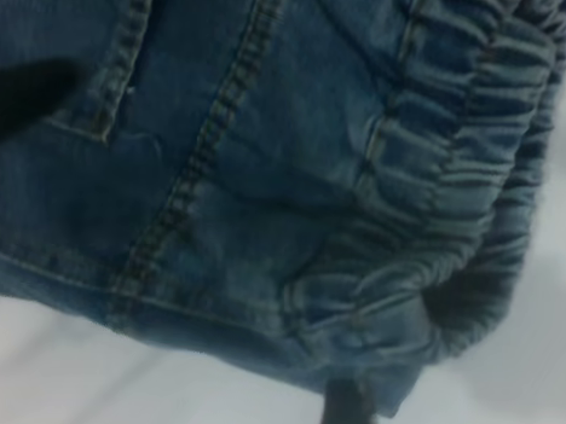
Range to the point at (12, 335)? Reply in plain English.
Its depth is about 34.4 centimetres.
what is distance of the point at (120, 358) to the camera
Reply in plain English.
Approximately 33.2 centimetres.
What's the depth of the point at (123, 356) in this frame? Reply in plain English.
Looks like 33.2 centimetres.
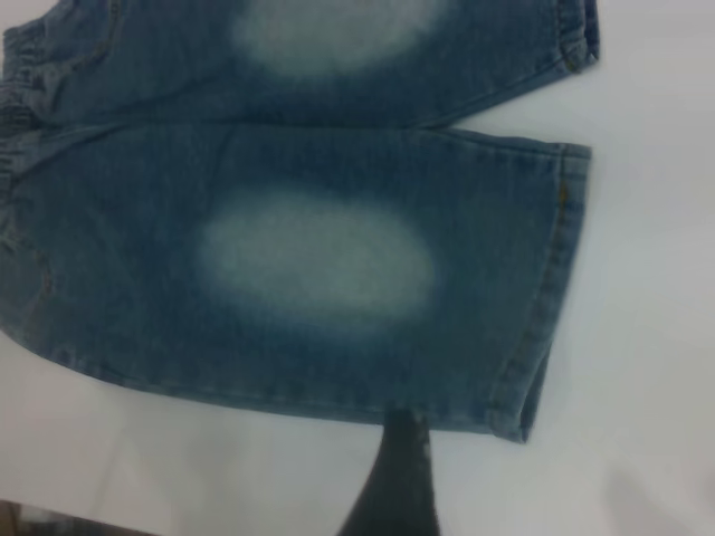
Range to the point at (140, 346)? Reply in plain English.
Its depth is about 50.6 centimetres.
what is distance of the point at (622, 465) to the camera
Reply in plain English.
Approximately 38.2 centimetres.
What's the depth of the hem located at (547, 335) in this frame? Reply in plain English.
Looks like 40.8 centimetres.
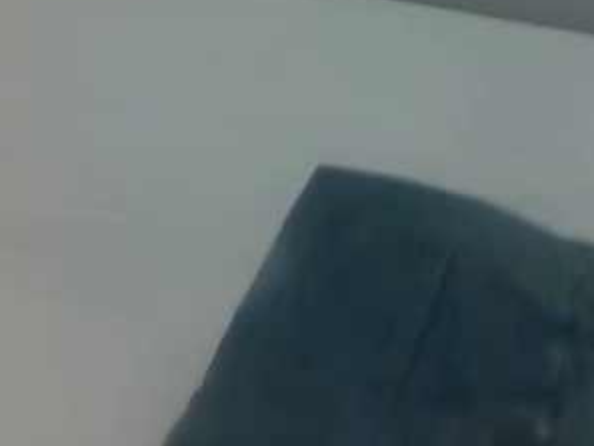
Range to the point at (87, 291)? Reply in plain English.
Its depth is about 81.5 centimetres.
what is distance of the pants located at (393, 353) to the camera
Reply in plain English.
Approximately 71.0 centimetres.
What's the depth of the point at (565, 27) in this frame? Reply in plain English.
Looks like 99.5 centimetres.
